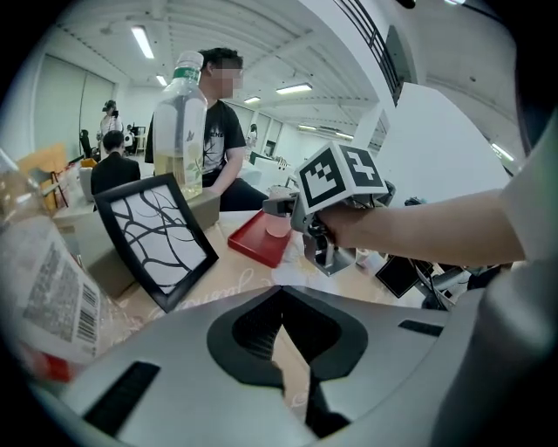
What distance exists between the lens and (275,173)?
379.9 cm

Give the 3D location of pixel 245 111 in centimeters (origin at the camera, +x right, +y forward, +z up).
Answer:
(-122.4, 379.8, 399.0)

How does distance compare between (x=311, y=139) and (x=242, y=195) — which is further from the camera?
(x=311, y=139)

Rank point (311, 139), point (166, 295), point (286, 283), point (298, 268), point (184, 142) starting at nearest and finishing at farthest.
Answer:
1. point (166, 295)
2. point (184, 142)
3. point (286, 283)
4. point (298, 268)
5. point (311, 139)

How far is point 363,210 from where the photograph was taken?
143 mm

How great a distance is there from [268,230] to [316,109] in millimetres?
4603

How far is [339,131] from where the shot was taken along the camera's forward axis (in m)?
3.889

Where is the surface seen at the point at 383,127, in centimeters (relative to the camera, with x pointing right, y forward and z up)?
(241.2, 218.3, 223.5)

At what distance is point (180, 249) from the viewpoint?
14.9cm

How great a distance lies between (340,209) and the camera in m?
0.161

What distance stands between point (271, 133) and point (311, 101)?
6.408ft

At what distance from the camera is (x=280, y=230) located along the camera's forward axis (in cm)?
29.2

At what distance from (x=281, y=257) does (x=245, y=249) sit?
0.070m

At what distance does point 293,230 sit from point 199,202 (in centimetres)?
23.5

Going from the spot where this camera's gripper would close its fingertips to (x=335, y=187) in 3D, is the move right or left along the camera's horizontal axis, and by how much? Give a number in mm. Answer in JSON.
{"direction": "right", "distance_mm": 47}

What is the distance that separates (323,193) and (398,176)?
3.058 m

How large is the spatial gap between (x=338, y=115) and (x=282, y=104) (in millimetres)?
1775

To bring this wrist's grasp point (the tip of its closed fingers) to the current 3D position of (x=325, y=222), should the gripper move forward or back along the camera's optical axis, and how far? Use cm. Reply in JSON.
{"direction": "forward", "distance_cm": 6.4}

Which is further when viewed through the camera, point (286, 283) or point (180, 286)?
point (286, 283)

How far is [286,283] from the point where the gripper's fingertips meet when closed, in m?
0.109

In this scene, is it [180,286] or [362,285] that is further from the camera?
[362,285]

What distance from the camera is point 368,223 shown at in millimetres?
138

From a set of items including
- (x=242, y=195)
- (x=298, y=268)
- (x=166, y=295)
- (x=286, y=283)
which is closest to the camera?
(x=166, y=295)

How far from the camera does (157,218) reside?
12.8 centimetres

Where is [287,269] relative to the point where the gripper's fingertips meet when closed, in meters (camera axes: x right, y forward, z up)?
(0.006, 0.124, -0.033)

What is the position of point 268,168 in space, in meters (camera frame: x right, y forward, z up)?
(-0.310, 3.639, 1.559)

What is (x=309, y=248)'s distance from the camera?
0.186 meters
